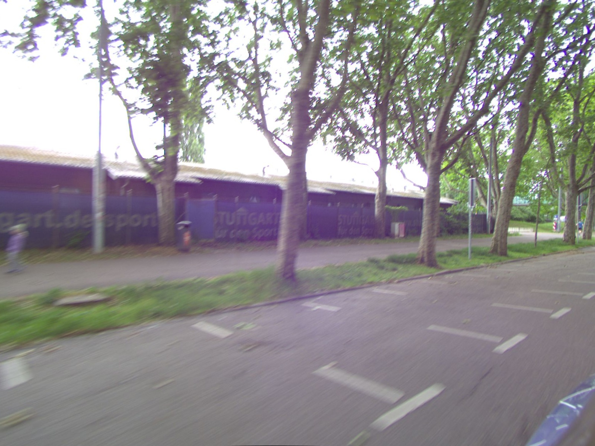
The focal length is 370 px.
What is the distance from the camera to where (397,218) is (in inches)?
1074

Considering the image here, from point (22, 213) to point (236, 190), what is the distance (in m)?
13.1

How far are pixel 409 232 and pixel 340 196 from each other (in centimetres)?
609

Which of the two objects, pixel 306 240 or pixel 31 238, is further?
pixel 306 240

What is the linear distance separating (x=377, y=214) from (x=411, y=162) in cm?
2111

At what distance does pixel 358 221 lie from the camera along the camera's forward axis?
24.5 meters

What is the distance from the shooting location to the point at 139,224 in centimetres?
1451

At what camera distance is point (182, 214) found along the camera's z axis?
15.8m

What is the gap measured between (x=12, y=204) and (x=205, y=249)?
658 cm

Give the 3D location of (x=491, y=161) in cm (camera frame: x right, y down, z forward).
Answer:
(1952, -597, 3851)

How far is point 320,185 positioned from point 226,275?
20.2m

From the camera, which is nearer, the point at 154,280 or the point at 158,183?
the point at 154,280

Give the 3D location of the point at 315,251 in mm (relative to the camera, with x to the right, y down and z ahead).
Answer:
(765, 1150, 15817)

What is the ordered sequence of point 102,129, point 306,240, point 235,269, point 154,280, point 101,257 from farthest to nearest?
point 306,240
point 102,129
point 101,257
point 235,269
point 154,280

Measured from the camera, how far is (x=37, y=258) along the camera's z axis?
10469 millimetres

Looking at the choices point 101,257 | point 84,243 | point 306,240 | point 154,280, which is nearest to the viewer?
point 154,280

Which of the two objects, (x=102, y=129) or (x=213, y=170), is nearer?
(x=102, y=129)

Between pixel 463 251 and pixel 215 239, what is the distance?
11.9 meters

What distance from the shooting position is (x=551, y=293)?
8.33 meters

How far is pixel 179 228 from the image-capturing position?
1337cm

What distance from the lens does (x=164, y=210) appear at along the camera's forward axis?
13.9 meters

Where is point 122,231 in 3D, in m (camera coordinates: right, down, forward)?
(-6.86, 0.34, 14.05)

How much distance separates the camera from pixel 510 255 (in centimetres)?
1835
